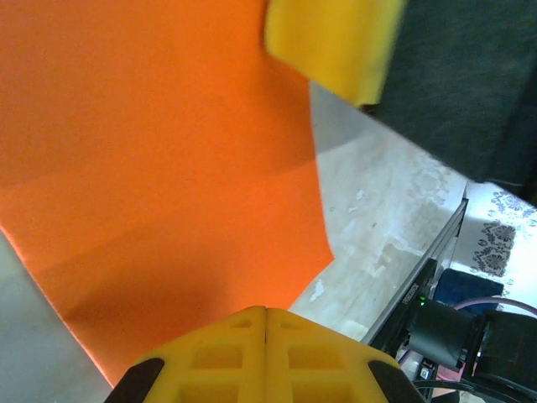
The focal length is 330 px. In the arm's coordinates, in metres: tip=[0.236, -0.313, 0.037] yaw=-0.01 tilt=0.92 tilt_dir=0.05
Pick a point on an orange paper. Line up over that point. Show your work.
Orange paper: at (161, 201)
Going straight down, the gripper lands at: (211, 294)
Gap right in the image: about -0.013 m
Gap up in the image: about 0.037 m
Image right, in the arm's axes = (cos(yaw), sin(yaw)) = (cos(-0.01), sin(-0.01)) = (1.000, -0.010)
Image up, in the arm's axes = (-sin(yaw), cos(yaw)) = (0.010, 1.000)
Move = gap right * image right + gap up * image up = -0.013 * (1.000, -0.010) + 0.037 * (0.010, 1.000) = (-0.013, 0.037) m
New position = tip + move = (0.236, -0.313) + (-0.013, 0.037) = (0.223, -0.276) m
Length of the move = sqrt((-0.013)^2 + 0.037^2) = 0.039 m
Lined up already (within 0.02 m)? 0.039 >= 0.02, so no
